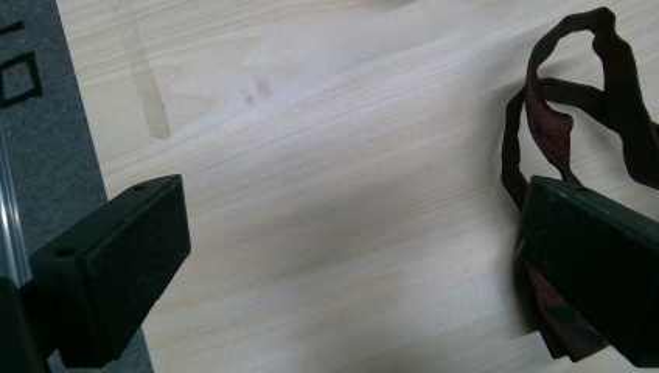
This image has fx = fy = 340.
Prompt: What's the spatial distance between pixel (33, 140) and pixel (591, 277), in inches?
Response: 43.4in

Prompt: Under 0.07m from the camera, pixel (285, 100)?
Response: No

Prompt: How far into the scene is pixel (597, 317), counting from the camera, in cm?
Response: 6.9cm

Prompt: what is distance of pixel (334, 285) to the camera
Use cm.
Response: 14.3cm

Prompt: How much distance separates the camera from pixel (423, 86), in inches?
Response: 6.0in

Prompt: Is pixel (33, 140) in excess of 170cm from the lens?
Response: No

